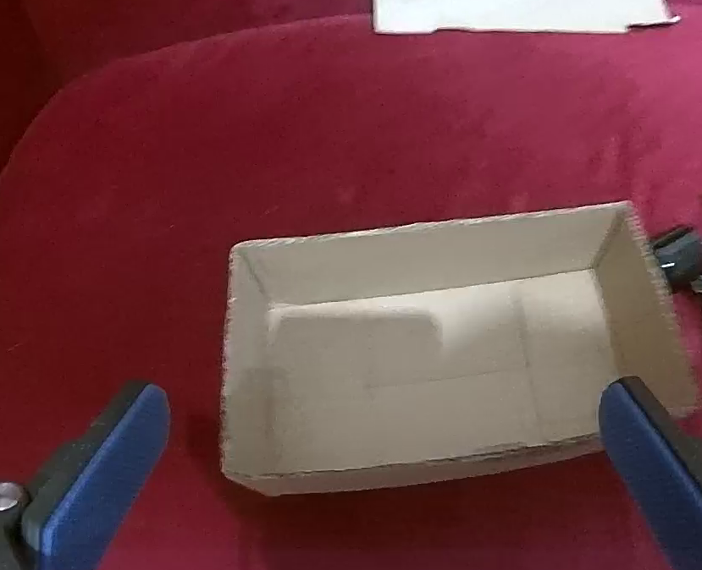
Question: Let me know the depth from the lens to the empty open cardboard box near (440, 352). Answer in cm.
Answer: The depth is 30.0 centimeters.

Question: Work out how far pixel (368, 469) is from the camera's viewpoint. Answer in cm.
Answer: Roughly 22.3 centimeters from the viewpoint.

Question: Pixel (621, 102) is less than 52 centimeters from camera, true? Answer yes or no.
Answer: Yes

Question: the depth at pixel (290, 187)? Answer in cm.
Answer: 37.4 centimeters.

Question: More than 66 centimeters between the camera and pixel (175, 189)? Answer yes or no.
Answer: No

